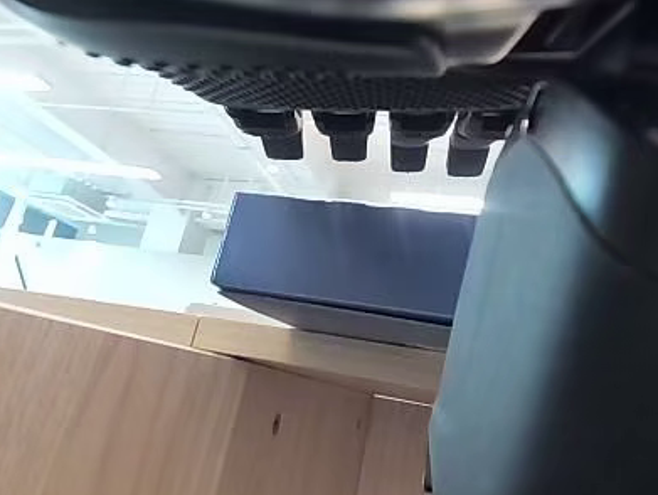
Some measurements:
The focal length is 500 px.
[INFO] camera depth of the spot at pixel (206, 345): 25 cm
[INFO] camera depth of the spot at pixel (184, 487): 22 cm
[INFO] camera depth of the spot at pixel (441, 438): 7 cm
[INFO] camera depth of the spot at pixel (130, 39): 6 cm
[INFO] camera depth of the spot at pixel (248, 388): 26 cm
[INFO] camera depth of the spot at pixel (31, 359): 16 cm
